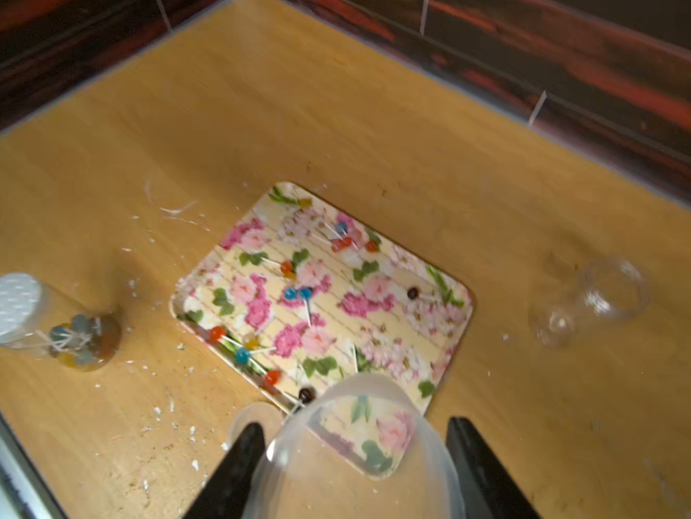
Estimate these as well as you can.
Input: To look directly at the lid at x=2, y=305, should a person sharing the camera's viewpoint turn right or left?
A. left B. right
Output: A. left
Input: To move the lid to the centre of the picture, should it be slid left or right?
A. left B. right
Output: B. right
